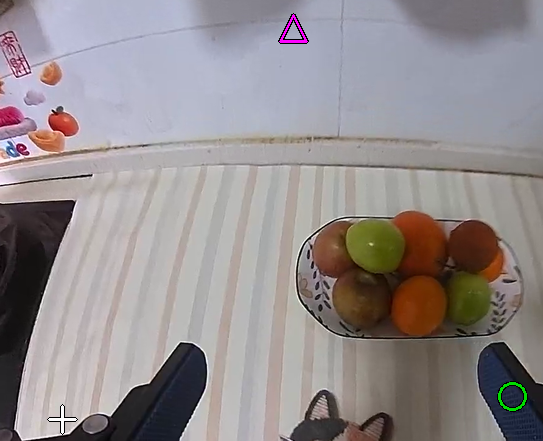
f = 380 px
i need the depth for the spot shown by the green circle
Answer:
about 74 millimetres
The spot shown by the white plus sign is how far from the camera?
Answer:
about 376 millimetres
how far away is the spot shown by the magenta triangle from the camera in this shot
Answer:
about 389 millimetres
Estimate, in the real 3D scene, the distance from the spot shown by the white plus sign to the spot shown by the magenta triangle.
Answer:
about 552 millimetres
